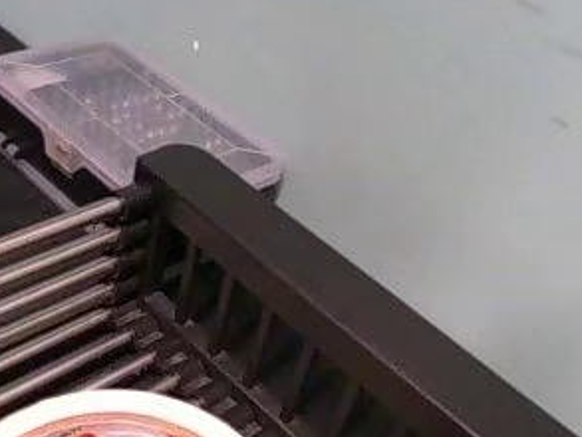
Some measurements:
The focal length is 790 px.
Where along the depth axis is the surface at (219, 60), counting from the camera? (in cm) 44.7 cm
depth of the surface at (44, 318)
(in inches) 12.8 in
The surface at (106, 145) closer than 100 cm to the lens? yep
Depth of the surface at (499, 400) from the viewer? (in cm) 25.9 cm
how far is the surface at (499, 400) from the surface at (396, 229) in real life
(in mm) 144 mm
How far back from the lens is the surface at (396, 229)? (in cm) 39.2 cm
